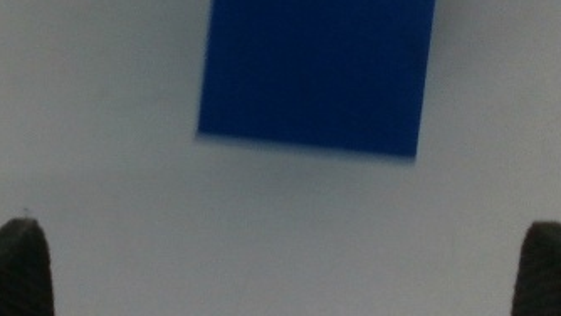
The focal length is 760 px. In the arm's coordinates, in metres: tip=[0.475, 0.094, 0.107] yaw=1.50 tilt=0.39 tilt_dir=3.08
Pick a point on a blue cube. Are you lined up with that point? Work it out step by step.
Blue cube: at (319, 36)
Going straight down, the gripper lands at: (260, 209)
Offset right in the picture ~ 0.012 m
Offset up in the picture ~ 0.045 m
Picture right, in the arm's axes = (cos(yaw), sin(yaw)) = (cos(1.50), sin(1.50)) = (0.071, 0.997)
Picture up, in the arm's axes = (-sin(yaw), cos(yaw)) = (-0.997, 0.071)
Move = offset right * picture right + offset up * picture up = 0.012 * (0.071, 0.997) + 0.045 * (-0.997, 0.071) = (-0.044, 0.015) m
Target = tip + move = (0.475, 0.094) + (-0.044, 0.015) = (0.431, 0.109) m
Length of the move = sqrt((-0.044)**2 + 0.015**2) = 0.046 m
Lined up (within 0.02 m)? 0.046 >= 0.02, so no
